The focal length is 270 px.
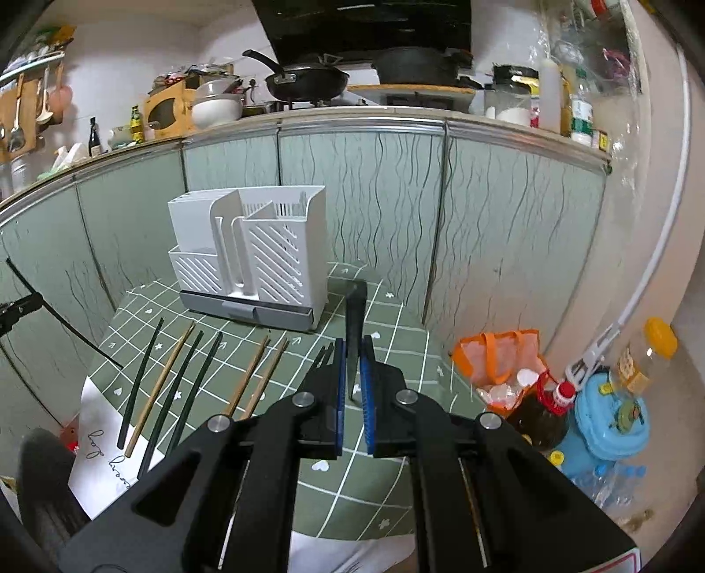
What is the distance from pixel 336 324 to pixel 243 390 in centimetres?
16.6

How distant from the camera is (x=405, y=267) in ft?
2.406

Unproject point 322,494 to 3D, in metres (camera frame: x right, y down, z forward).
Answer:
(-0.024, 0.189, 0.185)

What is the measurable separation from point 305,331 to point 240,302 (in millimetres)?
104

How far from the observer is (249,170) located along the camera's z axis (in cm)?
74.5

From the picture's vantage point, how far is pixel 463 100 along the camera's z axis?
2.278ft

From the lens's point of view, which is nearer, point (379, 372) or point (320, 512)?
point (379, 372)

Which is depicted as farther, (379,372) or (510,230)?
(510,230)

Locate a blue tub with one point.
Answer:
(613, 419)

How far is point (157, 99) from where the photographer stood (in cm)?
86.9

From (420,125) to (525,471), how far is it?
0.654 metres

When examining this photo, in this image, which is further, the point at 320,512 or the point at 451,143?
the point at 451,143

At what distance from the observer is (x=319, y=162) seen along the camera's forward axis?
0.669 metres

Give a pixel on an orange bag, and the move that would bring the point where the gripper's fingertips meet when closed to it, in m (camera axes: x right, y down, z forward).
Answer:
[498,357], offset (0.362, 0.148, 0.442)

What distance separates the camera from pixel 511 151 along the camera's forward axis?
18.96 inches

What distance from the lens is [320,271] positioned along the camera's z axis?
0.378m

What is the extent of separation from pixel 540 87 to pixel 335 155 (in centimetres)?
60.7

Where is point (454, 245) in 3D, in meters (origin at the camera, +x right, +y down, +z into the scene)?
(0.263, -0.091, 0.641)

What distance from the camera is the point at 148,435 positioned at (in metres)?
0.207
